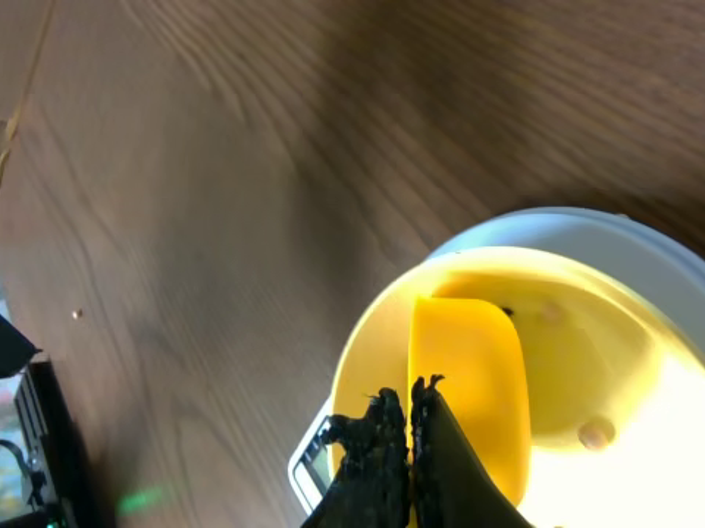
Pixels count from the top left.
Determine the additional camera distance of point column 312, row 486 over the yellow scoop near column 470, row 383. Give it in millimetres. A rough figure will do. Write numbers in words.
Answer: One hundred forty-four millimetres.
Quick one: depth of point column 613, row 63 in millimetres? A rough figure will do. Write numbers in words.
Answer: One hundred eighty-seven millimetres.
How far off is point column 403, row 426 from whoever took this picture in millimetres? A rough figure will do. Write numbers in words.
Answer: Eighty-four millimetres.
